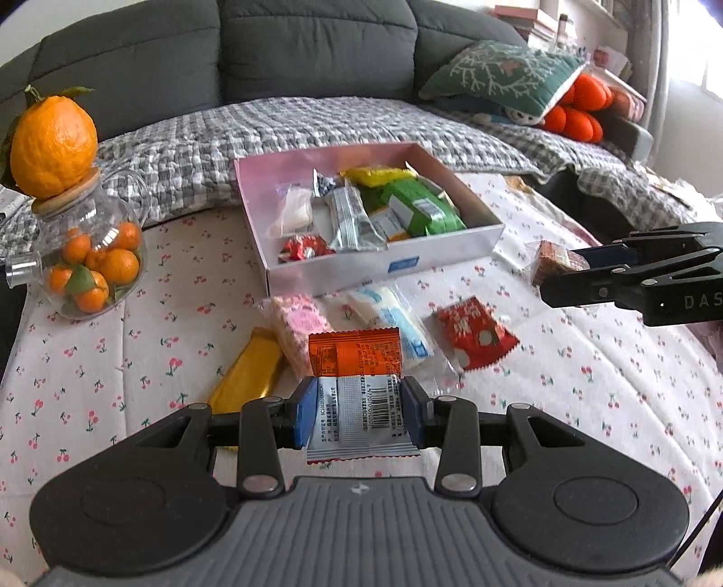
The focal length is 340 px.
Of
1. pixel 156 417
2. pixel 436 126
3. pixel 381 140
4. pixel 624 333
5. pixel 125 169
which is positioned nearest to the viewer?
pixel 156 417

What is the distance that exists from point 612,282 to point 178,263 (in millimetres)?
378

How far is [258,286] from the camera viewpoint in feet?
1.00

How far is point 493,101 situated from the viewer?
0.70 meters

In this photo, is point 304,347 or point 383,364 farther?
point 304,347

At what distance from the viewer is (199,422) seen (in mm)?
82

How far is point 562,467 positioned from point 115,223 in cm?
38.5

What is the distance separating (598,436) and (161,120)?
0.98m

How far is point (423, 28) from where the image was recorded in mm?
805

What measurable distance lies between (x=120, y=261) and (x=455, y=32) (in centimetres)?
119.7

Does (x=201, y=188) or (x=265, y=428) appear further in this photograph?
(x=201, y=188)

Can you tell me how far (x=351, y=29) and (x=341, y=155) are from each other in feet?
2.18

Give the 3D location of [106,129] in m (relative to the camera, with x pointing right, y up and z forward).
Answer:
(-0.627, 0.442, 0.574)

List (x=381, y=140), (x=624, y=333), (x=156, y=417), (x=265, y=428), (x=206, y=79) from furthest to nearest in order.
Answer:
(x=206, y=79) > (x=381, y=140) > (x=624, y=333) > (x=156, y=417) > (x=265, y=428)

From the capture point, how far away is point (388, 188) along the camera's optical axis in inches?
13.72

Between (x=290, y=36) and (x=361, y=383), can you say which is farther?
(x=290, y=36)

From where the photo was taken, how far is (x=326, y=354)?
167 mm

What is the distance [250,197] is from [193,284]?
0.435 ft

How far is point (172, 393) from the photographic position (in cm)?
21.7

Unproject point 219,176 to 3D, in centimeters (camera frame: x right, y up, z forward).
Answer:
(-17.4, 16.4, 37.4)

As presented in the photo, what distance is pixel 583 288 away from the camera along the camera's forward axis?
0.14 m

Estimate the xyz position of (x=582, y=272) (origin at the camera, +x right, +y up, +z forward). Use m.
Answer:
(0.116, 0.018, 0.145)

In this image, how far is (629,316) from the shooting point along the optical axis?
29.5cm
